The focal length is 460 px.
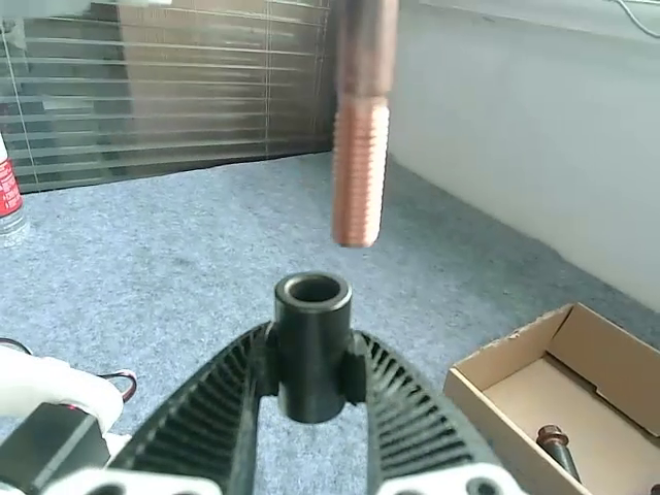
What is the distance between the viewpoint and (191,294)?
0.435 meters

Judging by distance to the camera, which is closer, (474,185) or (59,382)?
(59,382)

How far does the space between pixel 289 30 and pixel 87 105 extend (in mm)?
302

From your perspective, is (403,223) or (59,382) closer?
(59,382)

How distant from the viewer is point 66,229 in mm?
512

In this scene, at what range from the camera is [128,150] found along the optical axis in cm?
65.0

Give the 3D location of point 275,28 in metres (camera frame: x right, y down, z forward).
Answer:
(-0.097, -0.322, 0.685)

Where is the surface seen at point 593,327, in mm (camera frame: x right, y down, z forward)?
(201, 64, 374)

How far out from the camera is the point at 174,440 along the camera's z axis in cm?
8.3

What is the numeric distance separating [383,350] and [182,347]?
0.302 m

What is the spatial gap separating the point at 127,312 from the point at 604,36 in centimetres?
52.9

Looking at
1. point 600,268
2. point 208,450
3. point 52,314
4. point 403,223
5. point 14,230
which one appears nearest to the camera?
point 208,450

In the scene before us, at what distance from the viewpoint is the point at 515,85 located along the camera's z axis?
22.39 inches

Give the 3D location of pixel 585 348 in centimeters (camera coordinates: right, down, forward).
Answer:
(19.6, 8.1, 37.7)

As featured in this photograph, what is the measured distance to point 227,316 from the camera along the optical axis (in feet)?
1.355

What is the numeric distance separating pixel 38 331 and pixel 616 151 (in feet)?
1.859

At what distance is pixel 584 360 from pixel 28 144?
0.653m

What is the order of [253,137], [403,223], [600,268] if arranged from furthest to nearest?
[253,137] > [403,223] > [600,268]

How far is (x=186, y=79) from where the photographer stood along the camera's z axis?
0.652 metres

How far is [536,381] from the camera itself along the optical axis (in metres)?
0.376

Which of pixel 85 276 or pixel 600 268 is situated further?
pixel 600 268

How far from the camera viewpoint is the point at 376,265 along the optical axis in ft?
1.659

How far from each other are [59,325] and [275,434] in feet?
0.694
